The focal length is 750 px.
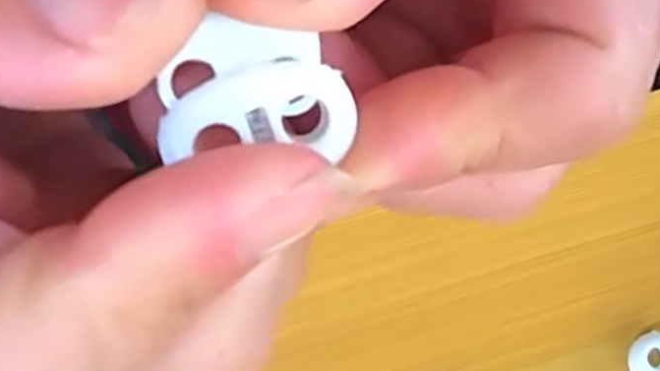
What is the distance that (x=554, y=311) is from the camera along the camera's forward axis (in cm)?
19.2

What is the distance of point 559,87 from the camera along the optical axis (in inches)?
3.46

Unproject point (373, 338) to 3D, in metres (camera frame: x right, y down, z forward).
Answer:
(0.012, 0.040, 0.198)

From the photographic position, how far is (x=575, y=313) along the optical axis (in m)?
0.191

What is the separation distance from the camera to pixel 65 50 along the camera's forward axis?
0.263 feet

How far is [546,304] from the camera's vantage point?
0.631ft

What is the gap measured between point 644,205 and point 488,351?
2.33 inches

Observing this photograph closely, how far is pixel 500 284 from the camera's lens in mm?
195

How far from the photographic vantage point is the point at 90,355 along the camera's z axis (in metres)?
0.076

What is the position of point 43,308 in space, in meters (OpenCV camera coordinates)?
(-0.026, 0.011, 0.075)

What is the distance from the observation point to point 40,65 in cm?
8.2

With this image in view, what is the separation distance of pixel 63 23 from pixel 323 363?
136 millimetres

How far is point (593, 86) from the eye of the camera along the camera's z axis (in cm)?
8.8

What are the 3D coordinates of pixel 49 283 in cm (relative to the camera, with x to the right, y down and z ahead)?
(-2.5, 0.9, 7.5)
